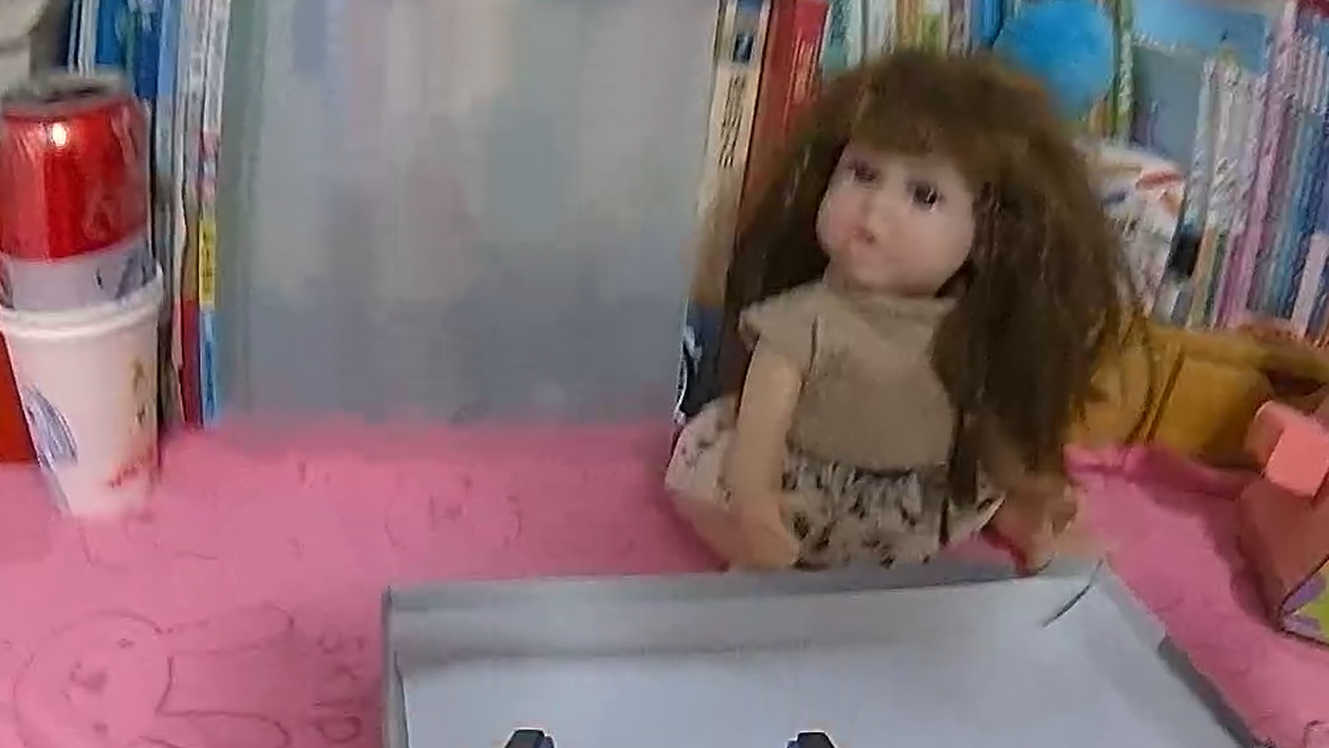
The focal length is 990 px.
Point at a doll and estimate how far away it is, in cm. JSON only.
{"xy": [927, 314], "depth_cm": 40.7}
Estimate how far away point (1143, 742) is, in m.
0.355
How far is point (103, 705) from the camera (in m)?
0.291
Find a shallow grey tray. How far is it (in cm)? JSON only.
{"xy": [1044, 695], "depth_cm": 37.4}
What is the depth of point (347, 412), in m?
0.453
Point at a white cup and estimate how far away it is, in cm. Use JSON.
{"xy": [85, 367], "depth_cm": 33.8}
